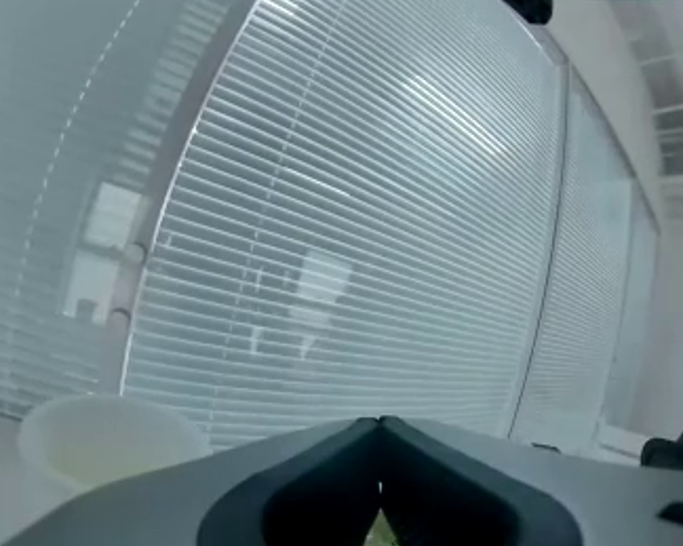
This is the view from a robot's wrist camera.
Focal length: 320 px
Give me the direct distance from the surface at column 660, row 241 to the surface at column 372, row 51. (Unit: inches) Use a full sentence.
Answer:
distance from the surface at column 660, row 241 to the surface at column 372, row 51 is roughly 119.9 in
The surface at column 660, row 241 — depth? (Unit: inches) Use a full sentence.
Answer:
Measured from the camera, the surface at column 660, row 241 is 77.6 in away.
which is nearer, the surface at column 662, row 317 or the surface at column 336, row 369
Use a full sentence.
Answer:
Comparing the surface at column 662, row 317 and the surface at column 336, row 369, the smaller distance from the camera belongs to the surface at column 336, row 369.
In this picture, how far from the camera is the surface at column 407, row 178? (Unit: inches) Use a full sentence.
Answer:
The distance from the camera to the surface at column 407, row 178 is 25.5 in.
